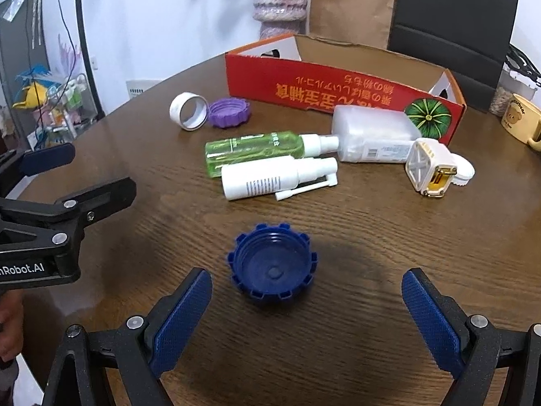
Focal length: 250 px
Please tell me the depth of the blue-rimmed lid @ (273, 262) as seen from the camera. Round it.
Answer:
0.16 m
gripper aperture needed for the blue-rimmed lid @ (273, 262)? Round it.
Answer:
0.05 m
The cardboard box — depth? Round it.
Answer:
0.28 m
Work out how far the white cap @ (316, 145) is from the camera's viewpoint. Round it.
Answer:
0.23 m
